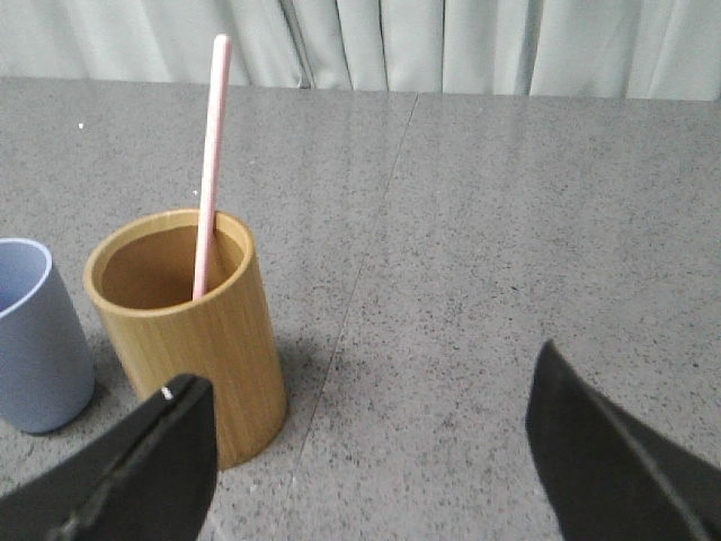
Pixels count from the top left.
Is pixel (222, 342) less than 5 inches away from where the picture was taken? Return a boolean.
False
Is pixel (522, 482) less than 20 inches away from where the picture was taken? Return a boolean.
True
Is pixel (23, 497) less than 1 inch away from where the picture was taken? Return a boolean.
False
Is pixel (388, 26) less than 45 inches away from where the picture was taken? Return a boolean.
True
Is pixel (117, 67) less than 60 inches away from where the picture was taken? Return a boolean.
True
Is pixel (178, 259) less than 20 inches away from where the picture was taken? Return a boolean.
True
